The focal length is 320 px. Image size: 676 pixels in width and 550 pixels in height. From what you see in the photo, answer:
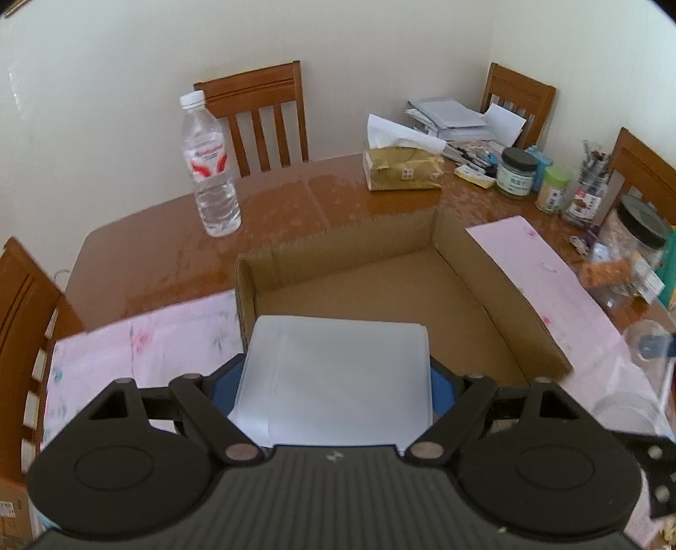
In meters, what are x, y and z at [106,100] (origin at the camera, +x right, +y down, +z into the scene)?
(-0.826, -0.664, 0.766)

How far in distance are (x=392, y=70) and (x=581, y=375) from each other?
1.282 meters

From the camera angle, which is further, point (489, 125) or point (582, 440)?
point (489, 125)

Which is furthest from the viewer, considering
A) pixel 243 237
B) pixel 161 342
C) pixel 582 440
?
pixel 243 237

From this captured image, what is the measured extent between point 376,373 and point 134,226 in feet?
1.865

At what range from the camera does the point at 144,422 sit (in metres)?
0.064

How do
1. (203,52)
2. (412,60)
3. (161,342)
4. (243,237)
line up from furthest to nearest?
1. (412,60)
2. (203,52)
3. (243,237)
4. (161,342)

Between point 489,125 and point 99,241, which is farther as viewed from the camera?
point 489,125

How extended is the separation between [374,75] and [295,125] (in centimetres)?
39.8

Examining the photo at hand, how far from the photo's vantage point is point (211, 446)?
0.060m

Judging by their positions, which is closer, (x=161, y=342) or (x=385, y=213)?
(x=161, y=342)

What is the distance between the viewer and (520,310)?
10.29 inches

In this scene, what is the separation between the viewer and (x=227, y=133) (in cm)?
102.4

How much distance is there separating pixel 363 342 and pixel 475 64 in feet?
5.230

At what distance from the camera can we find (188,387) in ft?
0.286

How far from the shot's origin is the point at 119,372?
302mm

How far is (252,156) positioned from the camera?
1119mm

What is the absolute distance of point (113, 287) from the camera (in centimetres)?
40.5

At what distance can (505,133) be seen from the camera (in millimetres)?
1087

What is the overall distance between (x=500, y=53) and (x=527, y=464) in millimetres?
1636

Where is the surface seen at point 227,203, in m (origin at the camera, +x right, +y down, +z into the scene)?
(-0.156, -0.117, 0.429)

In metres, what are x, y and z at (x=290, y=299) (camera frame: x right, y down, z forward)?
(-0.050, 0.017, 0.354)

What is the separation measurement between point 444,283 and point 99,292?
508mm
